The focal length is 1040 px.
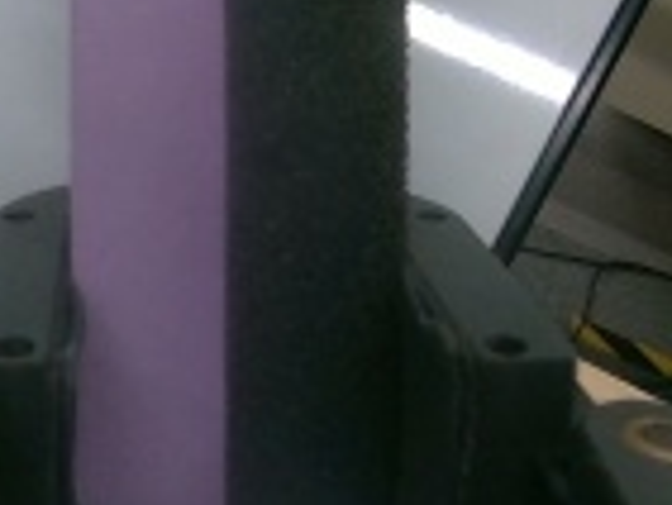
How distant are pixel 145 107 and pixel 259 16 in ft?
0.040

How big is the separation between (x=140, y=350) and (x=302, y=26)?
30 millimetres

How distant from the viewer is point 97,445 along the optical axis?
8.7 centimetres

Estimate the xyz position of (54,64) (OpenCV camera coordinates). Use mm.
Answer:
(-36, -24, 128)

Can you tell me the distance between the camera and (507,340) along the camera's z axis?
0.082m

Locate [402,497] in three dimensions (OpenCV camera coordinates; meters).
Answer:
(0.005, 0.021, 0.092)

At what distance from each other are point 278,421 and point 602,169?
166.3 cm

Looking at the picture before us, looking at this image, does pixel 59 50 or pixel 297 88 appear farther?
pixel 59 50

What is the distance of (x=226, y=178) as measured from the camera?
0.285 feet

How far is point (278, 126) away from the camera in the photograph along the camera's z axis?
0.286 ft

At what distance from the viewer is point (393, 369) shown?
92 millimetres

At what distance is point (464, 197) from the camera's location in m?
0.136

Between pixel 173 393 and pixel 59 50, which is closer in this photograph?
pixel 173 393

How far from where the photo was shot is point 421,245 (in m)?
0.098

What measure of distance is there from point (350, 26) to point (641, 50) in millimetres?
1436

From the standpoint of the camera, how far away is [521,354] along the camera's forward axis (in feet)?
0.260

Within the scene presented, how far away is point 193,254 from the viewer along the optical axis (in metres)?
0.087

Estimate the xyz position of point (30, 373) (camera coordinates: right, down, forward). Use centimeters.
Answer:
(-2.2, 0.9, 7.3)

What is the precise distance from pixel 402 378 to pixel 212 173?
0.078 ft

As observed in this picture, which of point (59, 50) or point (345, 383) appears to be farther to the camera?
point (59, 50)
